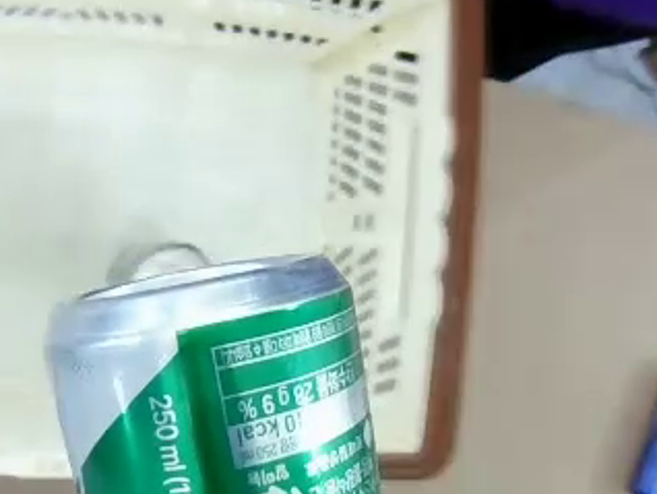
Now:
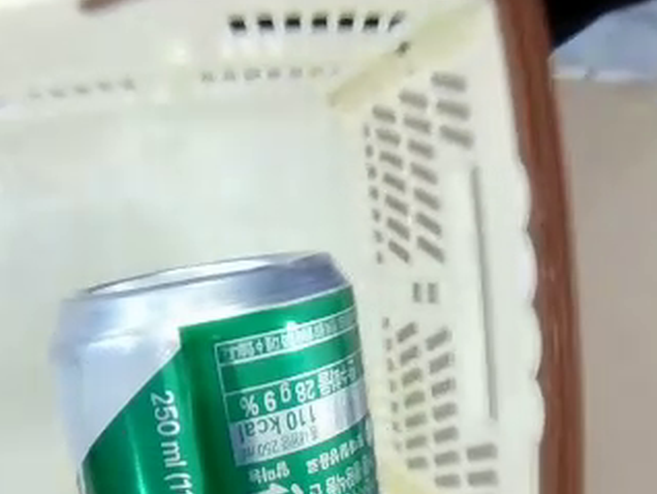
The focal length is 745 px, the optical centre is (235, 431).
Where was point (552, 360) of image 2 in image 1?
[455, 268]
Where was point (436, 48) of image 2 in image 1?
[401, 31]
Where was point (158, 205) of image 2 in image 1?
[157, 124]
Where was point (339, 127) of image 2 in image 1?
[315, 87]
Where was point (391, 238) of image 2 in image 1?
[342, 180]
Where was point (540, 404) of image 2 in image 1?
[440, 298]
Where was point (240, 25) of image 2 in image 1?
out of view
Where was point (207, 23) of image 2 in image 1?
out of view
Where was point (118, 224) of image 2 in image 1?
[122, 132]
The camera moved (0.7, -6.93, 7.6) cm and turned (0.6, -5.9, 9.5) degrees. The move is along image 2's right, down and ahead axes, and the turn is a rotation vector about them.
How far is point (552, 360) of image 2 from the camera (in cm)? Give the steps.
In image 1: (455, 268)
Lens distortion: too large to triangulate
Depth by eye ≈ 25.5 cm
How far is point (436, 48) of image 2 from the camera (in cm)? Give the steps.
In image 1: (401, 31)
Lens distortion: too large to triangulate
Depth by eye ≈ 28.6 cm
